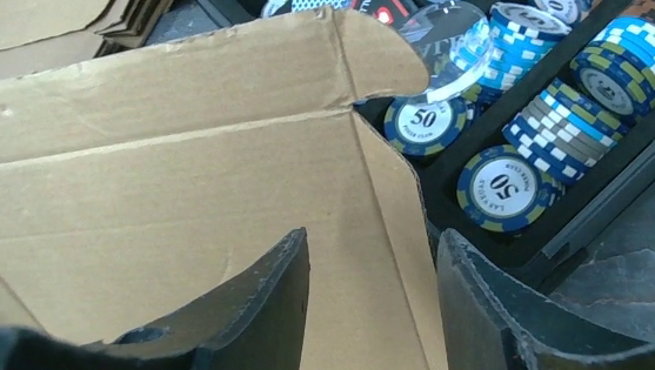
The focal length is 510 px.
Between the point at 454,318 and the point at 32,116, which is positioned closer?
the point at 454,318

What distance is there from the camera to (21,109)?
7.11 inches

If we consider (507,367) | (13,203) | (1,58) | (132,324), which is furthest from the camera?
(1,58)

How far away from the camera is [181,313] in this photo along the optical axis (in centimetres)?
9.0

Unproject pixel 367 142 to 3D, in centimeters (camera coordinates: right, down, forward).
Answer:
(1.2, -1.3, 15.1)

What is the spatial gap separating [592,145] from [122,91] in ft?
0.560

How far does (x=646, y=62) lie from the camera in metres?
0.187

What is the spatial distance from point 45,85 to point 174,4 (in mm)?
335

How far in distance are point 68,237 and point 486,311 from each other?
179 mm

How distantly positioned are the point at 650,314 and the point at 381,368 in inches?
4.75

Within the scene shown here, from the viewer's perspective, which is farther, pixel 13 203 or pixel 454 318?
pixel 13 203

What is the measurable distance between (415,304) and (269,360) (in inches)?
3.99

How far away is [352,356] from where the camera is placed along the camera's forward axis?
0.210 metres

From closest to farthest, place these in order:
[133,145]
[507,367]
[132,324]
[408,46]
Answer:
[507,367]
[408,46]
[133,145]
[132,324]

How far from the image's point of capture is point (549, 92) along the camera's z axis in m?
0.204

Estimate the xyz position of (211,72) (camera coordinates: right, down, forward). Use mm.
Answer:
(-33, -33, 152)

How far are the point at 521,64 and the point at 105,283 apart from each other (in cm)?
20.5

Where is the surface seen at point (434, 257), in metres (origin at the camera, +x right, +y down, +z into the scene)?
(0.037, 0.025, 0.172)

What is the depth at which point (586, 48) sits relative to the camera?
0.206m

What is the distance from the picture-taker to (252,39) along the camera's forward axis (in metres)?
0.142

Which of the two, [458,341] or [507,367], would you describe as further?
[458,341]

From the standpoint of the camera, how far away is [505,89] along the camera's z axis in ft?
0.743

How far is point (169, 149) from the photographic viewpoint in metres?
0.172
